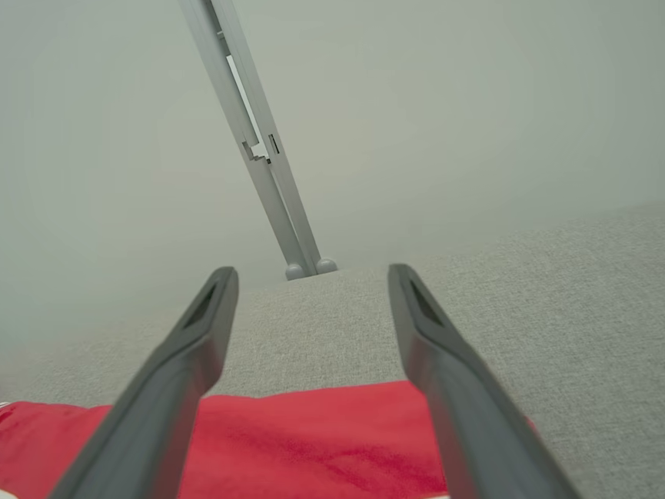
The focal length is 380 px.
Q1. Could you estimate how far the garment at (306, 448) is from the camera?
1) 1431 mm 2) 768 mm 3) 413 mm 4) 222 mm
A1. 4)

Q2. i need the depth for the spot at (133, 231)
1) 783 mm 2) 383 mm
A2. 1)

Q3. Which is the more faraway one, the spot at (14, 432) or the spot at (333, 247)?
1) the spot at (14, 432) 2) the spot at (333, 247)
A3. 2)

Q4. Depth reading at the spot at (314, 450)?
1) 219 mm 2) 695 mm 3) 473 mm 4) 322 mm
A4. 1)

